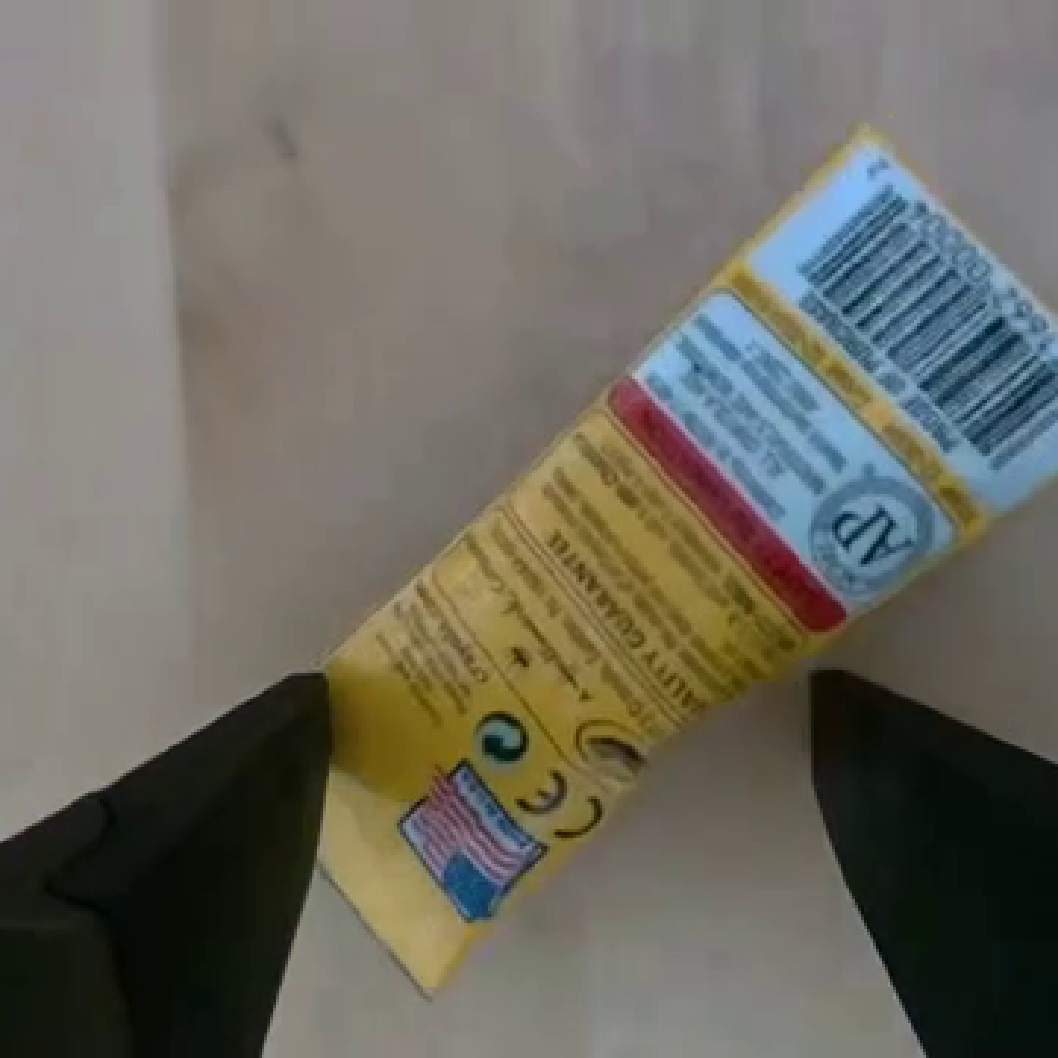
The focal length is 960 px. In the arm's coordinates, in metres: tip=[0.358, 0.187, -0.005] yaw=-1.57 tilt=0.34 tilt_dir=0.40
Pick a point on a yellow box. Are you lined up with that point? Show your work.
Yellow box: at (724, 530)
Where the gripper would land: (566, 704)
Offset right in the picture ≈ 0.015 m
Offset up in the picture ≈ 0.021 m
Picture right, in the arm's axes = (cos(yaw), sin(yaw)) = (cos(-1.57), sin(-1.57)) = (0.001, -1.000)
Picture up, in the arm's axes = (-sin(yaw), cos(yaw)) = (1.000, 0.001)
Move = offset right * picture right + offset up * picture up = 0.015 * (0.001, -1.000) + 0.021 * (1.000, 0.001) = (0.021, -0.015) m
Goal = tip + move = (0.358, 0.187) + (0.021, -0.015) = (0.379, 0.172) m
Length of the move = sqrt(0.021^2 + (-0.015)^2) = 0.026 m
Lined up (within 0.02 m)? 0.026 >= 0.02, so no
